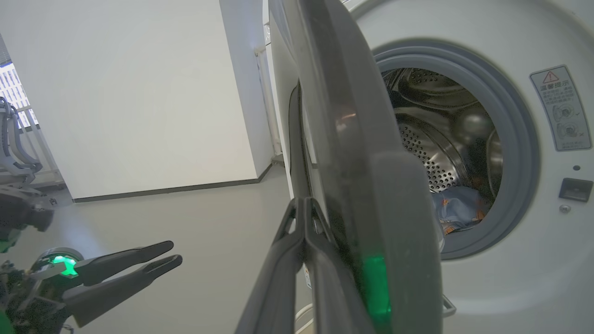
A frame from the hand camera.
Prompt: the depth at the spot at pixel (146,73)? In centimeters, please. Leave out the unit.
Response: 144.8

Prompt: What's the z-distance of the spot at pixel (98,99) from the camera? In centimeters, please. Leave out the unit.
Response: 155.0

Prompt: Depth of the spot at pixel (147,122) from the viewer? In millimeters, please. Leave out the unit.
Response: 1558

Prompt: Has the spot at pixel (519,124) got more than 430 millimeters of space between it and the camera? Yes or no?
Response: no

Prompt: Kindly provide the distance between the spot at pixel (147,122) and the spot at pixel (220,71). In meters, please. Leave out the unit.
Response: 0.648

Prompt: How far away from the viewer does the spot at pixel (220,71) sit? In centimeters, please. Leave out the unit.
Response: 141.2

